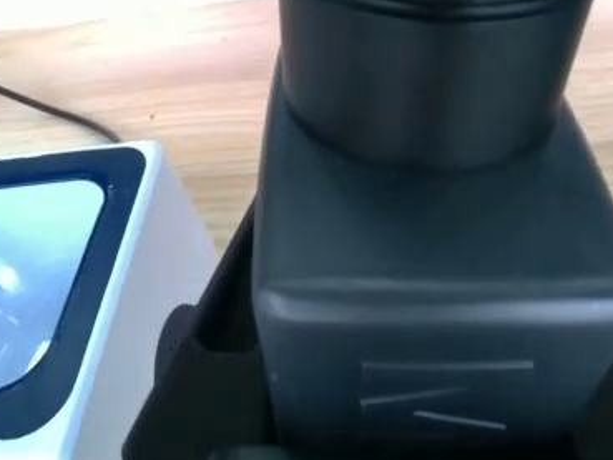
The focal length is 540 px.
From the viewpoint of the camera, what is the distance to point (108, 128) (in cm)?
33.9

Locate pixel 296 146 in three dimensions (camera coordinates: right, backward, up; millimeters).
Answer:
(-1, -66, 10)

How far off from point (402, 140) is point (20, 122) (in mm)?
363

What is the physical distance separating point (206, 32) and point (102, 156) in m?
0.260

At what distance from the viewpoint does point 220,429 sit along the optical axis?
0.070 m

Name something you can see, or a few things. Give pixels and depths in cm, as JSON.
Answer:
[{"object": "dark bottle", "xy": [431, 211], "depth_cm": 5.9}]

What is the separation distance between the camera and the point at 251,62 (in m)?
0.363

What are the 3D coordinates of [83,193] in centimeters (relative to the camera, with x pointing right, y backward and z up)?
(-6.9, -17.4, 1.1)

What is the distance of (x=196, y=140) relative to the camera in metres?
0.310

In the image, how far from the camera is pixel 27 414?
126 mm

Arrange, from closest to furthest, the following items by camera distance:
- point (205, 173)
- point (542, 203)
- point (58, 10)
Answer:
point (542, 203), point (205, 173), point (58, 10)

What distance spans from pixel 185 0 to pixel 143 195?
0.319 m

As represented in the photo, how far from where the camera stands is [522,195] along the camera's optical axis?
2.35 inches

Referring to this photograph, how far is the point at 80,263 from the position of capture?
15.3cm

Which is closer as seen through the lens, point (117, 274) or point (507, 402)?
point (507, 402)

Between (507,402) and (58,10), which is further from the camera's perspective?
(58,10)

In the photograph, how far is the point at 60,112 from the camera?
35.7 cm
